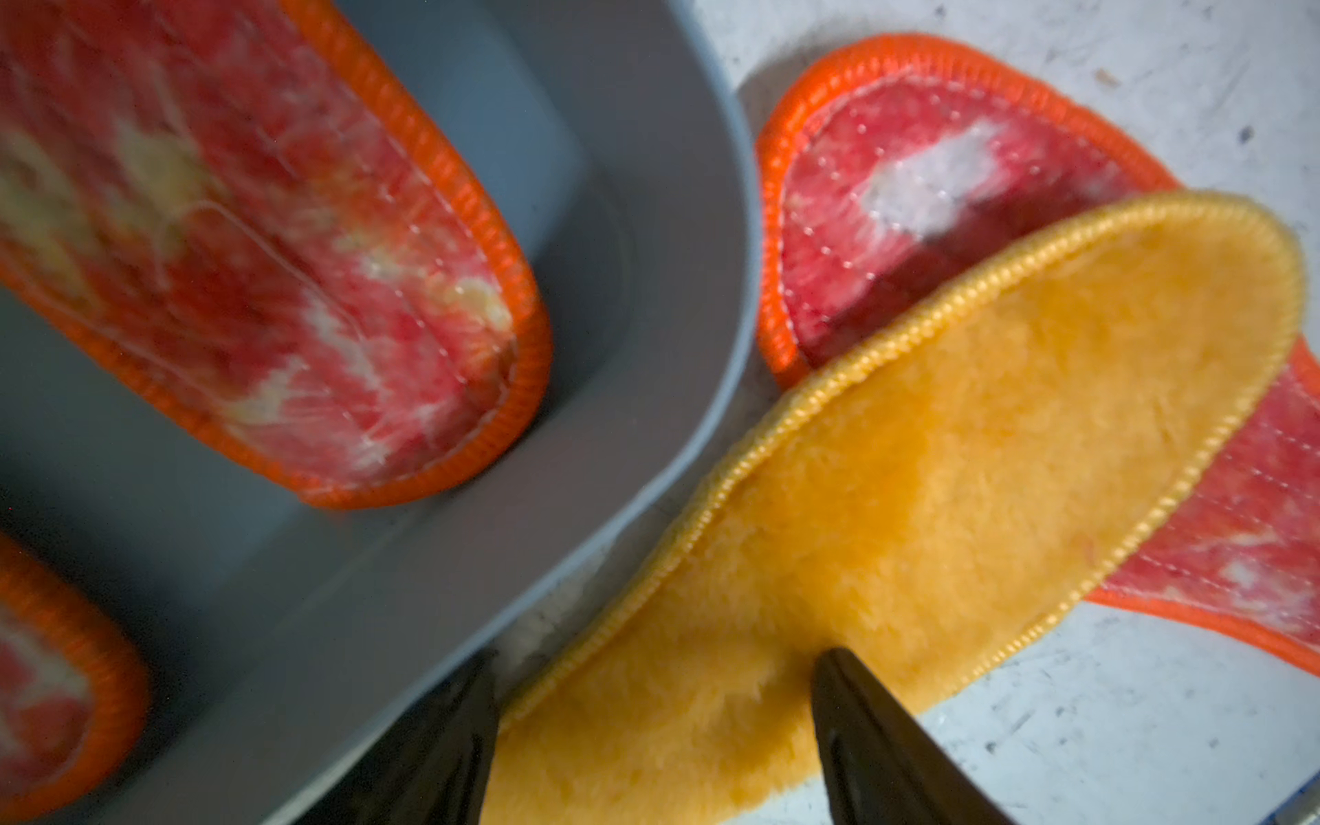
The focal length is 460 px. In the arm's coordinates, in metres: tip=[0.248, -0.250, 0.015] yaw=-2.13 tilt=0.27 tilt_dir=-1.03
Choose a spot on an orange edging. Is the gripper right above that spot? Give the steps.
Orange edging: at (112, 723)
Spot straight below the gripper: (658, 671)
Gap right in the image ≈ -0.091 m
Gap up in the image ≈ 0.007 m, after correcting for the viewing angle (in raw pixels, the point is below the landing spot)
Image right, in the arm's axes = (cos(yaw), sin(yaw)) = (cos(-2.13), sin(-2.13)) = (-0.531, -0.848)
Image up, in the arm's axes = (-sin(yaw), cos(yaw)) = (0.848, -0.531)
Move = gap right * image right + gap up * image up = -0.091 * (-0.531, -0.848) + 0.007 * (0.848, -0.531) = (0.054, 0.073) m
Target = tip + move = (0.248, -0.250) + (0.054, 0.073) = (0.302, -0.177) m
Distance to move = sqrt(0.054^2 + 0.073^2) = 0.091 m
Lined up (within 0.02 m)? 0.091 >= 0.02, so no
